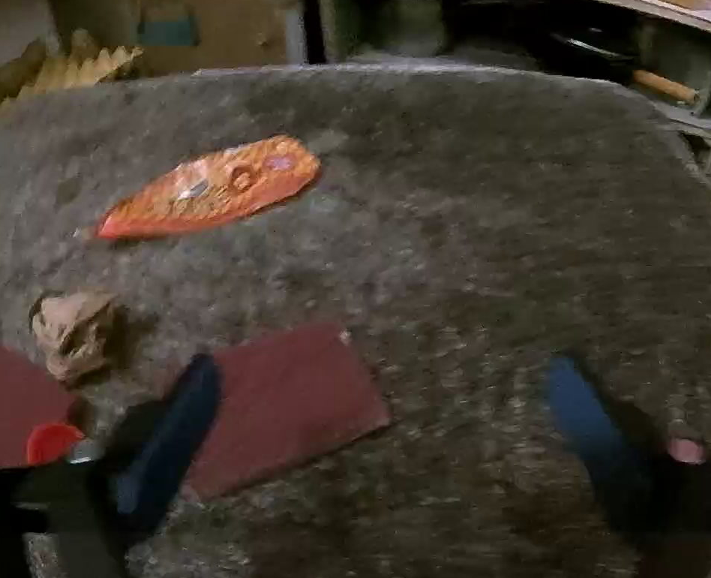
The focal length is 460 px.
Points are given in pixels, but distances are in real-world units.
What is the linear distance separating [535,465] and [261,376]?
0.121m

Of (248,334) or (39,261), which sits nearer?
(248,334)

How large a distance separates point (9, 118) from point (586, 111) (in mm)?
627

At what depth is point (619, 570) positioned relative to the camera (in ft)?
0.415

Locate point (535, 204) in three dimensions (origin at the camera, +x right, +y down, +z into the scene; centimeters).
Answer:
(10.8, -4.9, 26.1)

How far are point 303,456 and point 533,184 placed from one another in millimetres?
213

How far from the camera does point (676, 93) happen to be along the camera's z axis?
0.500 meters

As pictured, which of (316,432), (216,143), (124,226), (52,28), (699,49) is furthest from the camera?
(52,28)

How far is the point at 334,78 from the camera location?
38.1 cm

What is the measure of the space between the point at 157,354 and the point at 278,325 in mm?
63

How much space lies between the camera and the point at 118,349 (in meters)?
0.214

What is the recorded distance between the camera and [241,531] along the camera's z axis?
154 mm

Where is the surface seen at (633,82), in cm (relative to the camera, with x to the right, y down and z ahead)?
(44.9, -32.1, 59.3)

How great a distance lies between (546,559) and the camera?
0.446 ft

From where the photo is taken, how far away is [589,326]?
200 mm

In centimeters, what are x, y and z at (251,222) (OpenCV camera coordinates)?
(-6.2, -3.9, 27.1)

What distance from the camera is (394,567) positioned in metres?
0.142

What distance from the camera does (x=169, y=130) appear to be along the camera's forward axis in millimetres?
349

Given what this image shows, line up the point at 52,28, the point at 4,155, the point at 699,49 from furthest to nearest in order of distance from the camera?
the point at 52,28, the point at 699,49, the point at 4,155

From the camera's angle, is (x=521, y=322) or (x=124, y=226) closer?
(x=521, y=322)

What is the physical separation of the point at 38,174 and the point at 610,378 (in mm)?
442

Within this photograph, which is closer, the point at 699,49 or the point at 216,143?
the point at 216,143

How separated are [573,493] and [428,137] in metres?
0.253
